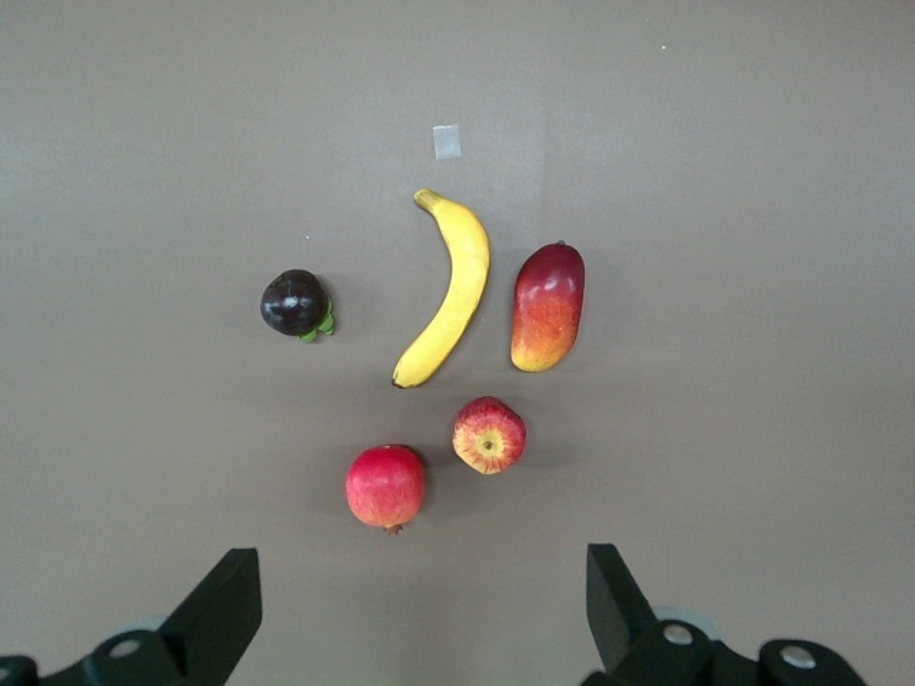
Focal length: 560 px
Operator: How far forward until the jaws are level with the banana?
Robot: 36.1 cm
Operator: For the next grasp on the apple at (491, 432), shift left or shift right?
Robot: Right
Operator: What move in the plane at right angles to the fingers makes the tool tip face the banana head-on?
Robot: Right: 1.0 cm, then up: 14.2 cm
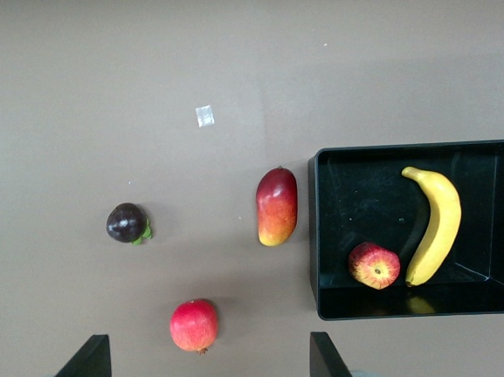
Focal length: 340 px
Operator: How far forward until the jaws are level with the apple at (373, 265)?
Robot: 34.1 cm
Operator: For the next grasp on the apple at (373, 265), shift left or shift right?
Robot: Right
